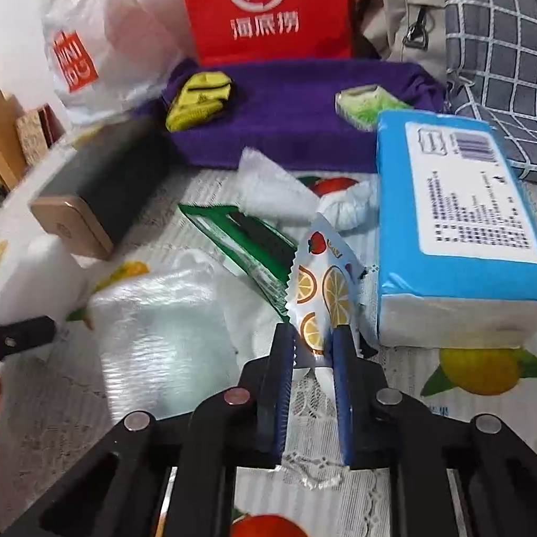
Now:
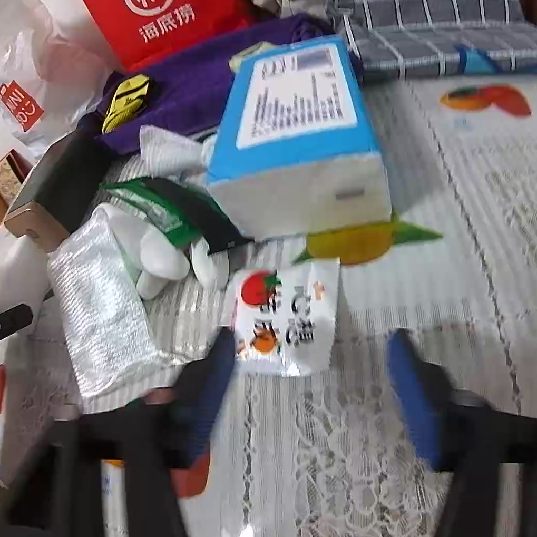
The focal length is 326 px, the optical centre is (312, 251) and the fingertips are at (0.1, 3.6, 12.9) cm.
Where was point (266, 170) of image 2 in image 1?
[460, 297]
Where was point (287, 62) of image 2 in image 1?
[447, 142]
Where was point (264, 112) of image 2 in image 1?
[443, 210]
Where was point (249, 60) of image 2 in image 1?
[390, 114]
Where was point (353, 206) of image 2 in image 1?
[502, 336]
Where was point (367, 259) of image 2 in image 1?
[500, 390]
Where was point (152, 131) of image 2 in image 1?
[259, 159]
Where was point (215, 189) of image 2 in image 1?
[391, 300]
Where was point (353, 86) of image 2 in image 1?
[526, 205]
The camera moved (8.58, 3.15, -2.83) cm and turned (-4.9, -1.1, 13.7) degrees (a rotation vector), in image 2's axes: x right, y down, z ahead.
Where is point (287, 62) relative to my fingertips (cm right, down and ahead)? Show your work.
Match in image 1: (447, 142)
Lens distortion: too large to triangulate
Depth ≈ 20.7 cm
Right of the camera ≈ -1.8 cm
Down from the camera ≈ -13.7 cm
From the fingertips = (right, down, depth) - fingertips = (-1.8, -13.7, 20.7) - (0.1, 3.6, 12.9) = (-1.9, -17.3, 7.8) cm
Between the fingers? no
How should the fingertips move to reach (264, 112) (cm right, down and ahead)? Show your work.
Match in image 1: (443, 210)
Lens distortion: noticeable, but triangulation still works here
Corrected for the turn = (443, 210) rotated by (4.9, 1.1, -13.7) degrees = (436, 149)
Shift in x = 436 - 264 = 172 px
Pixels from centre = 436 - 312 = 124 px
Depth = (focal length · move right - pixels from centre · move ahead) / shift = (326 · 8.58 - 124 · (-2.83)) / 172 = (2797.08 - (-350.92)) / 172 = 3148 / 172 = 18.3 cm
Right of the camera ≈ -2.9 cm
Down from the camera ≈ -8.4 cm
From the fingertips = (right, down, depth) - fingertips = (-2.9, -8.4, 18.3) - (0.1, 3.6, 12.9) = (-3.0, -12.0, 5.4) cm
Between the fingers? no
